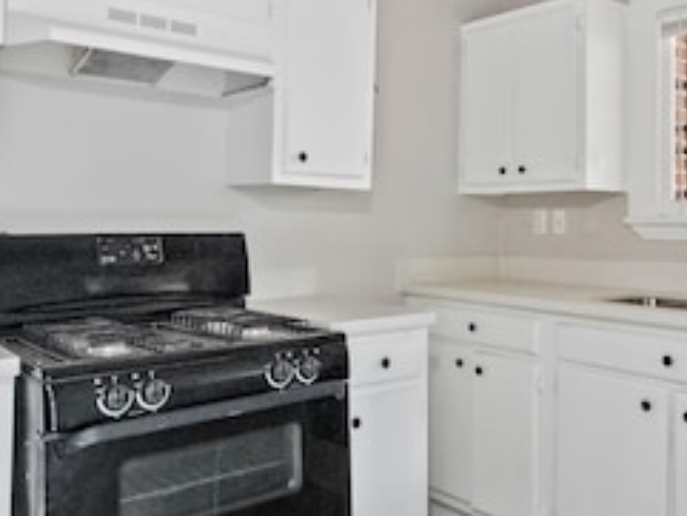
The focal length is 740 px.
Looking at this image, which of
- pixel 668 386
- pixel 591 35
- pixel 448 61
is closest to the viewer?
pixel 668 386

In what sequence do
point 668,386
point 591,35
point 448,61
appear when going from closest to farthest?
1. point 668,386
2. point 591,35
3. point 448,61

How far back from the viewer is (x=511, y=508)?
2822 millimetres

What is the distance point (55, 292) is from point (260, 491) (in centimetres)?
89

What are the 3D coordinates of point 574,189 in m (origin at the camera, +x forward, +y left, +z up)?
(3.05, -0.98, 0.29)

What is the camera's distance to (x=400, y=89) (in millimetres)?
3320

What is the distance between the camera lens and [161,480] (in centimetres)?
179

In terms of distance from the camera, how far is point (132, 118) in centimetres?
255

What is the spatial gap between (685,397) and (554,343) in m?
0.51

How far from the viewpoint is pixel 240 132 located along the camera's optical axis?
107 inches

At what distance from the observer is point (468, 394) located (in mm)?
2968

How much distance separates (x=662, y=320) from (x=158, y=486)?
61.7 inches

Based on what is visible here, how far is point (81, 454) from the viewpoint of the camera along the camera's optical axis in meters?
1.66

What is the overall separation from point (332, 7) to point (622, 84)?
1.32m

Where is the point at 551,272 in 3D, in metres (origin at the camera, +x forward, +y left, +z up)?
(3.44, -1.00, -0.06)

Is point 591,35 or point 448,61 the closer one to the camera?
point 591,35

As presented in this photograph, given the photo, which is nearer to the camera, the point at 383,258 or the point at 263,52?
the point at 263,52

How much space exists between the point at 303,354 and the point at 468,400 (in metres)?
1.16

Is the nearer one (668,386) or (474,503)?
(668,386)

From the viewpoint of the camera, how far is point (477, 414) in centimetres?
293

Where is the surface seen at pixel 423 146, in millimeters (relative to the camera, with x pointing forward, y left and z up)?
(3412, -385, 523)

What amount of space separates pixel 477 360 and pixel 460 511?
2.25 feet

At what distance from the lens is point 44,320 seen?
227 cm
